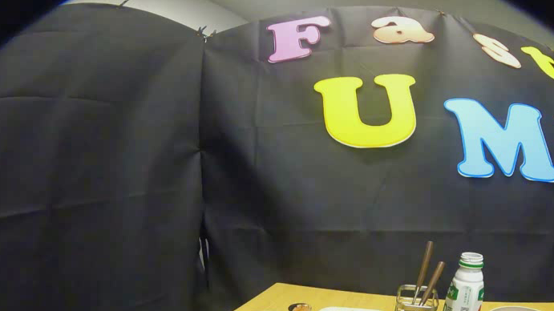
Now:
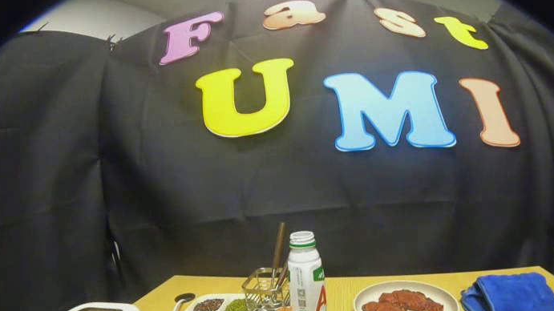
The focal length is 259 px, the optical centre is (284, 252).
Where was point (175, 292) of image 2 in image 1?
[285, 300]
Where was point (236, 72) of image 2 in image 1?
[358, 81]
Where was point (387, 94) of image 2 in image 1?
[502, 125]
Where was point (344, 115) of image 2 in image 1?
[465, 140]
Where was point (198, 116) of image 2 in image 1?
[318, 121]
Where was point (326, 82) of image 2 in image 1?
[447, 104]
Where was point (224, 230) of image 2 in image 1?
[343, 242]
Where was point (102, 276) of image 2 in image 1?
[190, 273]
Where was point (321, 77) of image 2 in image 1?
[440, 99]
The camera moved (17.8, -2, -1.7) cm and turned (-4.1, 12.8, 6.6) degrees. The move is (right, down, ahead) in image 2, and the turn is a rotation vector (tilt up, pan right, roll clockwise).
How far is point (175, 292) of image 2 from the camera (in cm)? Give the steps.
Same point in image 1: (285, 300)
Lens distortion: too large to triangulate
Depth ≈ 66.4 cm
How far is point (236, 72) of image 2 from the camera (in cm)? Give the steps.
Same point in image 1: (358, 81)
Lens distortion: too large to triangulate
Depth ≈ 62.9 cm
